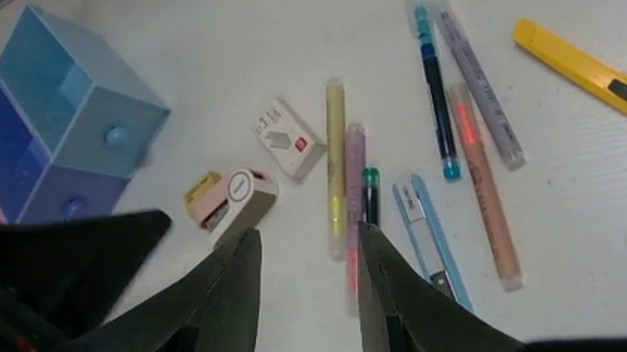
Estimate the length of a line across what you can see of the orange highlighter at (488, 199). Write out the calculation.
Real span: about 11.9 cm
Edge pixels: (456, 86), (514, 290)
Span in the image = sqrt((514 - 456)^2 + (290 - 86)^2) = 212 px
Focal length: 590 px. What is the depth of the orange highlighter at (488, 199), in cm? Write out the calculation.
Depth = focal length * real span / span in the image = 590 * 11.9 / 212 = 33.1 cm
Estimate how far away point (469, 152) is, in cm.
33.1
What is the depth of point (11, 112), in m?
0.581
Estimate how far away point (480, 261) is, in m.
0.323
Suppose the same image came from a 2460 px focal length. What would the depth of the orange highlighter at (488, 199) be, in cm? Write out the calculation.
Depth = focal length * real span / span in the image = 2460 * 11.9 / 212 = 138.1 cm
